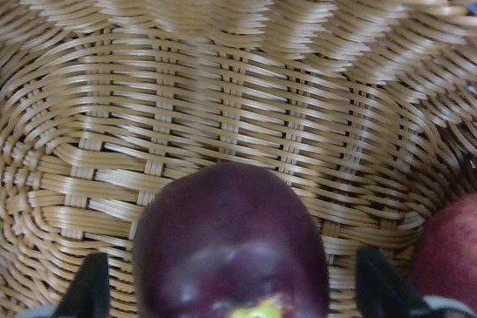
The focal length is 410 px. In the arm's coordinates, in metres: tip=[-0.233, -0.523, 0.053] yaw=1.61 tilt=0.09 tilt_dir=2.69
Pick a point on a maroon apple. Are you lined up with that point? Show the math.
Maroon apple: at (443, 268)
Where the gripper would land: (229, 259)
Offset right in the image ≈ 0.090 m
Offset up in the image ≈ -0.009 m
Image right, in the arm's axes = (cos(yaw), sin(yaw)) = (cos(1.61), sin(1.61)) = (-0.039, 0.999)
Image up, in the arm's axes = (-sin(yaw), cos(yaw)) = (-0.999, -0.039)
Move = offset right × image right + offset up × image up = 0.090 × (-0.039, 0.999) + (-0.009) × (-0.999, -0.039) = (0.005, 0.090) m
New position = tip + move = (-0.233, -0.523) + (0.005, 0.090) = (-0.228, -0.433) m
Distance to move = √(0.005² + 0.090²) = 0.090 m
Lined up (within 0.02 m)? 0.090 ≥ 0.02, so no
